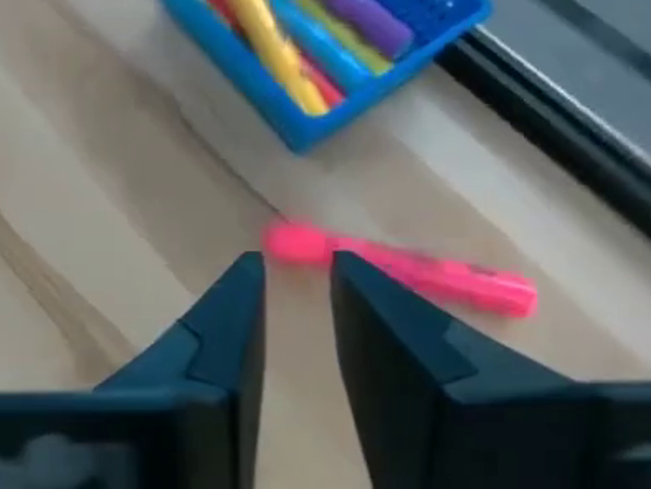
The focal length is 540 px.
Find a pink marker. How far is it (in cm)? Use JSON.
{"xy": [496, 291], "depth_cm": 24.8}
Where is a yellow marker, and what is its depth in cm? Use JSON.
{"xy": [280, 56], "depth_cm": 27.5}
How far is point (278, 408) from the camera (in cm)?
23.6
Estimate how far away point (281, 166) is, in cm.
28.5
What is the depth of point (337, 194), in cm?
28.0
